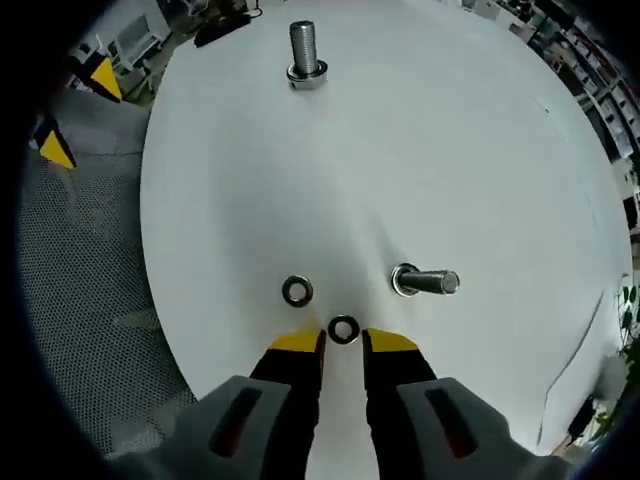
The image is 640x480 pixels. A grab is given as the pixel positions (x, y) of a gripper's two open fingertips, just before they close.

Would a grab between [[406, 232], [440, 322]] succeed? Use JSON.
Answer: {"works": true}

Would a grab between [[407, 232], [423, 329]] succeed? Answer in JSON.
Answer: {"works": true}

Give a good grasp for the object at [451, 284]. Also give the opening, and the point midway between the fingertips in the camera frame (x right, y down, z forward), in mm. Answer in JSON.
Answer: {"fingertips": [[366, 287], [465, 275]], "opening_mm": 55, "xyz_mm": [42, 22, 98]}

